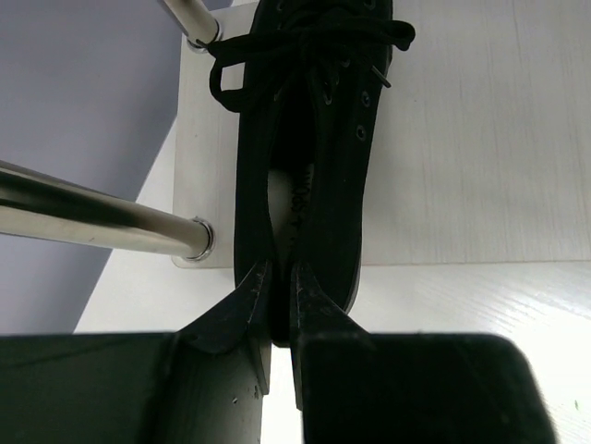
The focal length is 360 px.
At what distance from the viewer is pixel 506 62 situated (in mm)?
216

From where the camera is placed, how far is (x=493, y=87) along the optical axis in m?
0.216

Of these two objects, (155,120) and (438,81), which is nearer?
(438,81)

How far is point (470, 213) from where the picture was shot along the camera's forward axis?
209mm

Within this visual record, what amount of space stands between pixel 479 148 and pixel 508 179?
0.024 meters

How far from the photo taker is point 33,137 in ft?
0.893

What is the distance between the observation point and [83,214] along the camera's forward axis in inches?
5.85

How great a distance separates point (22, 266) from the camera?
30.5 cm

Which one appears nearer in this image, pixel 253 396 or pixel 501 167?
pixel 253 396

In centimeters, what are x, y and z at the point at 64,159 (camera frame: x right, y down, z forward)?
(-19.7, -5.7, 30.1)

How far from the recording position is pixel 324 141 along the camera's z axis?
168 mm

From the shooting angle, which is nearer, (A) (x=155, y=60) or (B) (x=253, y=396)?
(B) (x=253, y=396)

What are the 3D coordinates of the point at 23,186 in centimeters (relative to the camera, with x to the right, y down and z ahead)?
(-9.6, -1.4, 12.5)

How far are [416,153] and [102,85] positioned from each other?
0.870 ft

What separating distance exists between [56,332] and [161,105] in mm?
246

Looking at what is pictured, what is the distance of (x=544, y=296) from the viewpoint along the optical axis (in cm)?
24.8

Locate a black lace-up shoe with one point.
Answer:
(305, 157)

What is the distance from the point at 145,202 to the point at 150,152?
0.051 meters
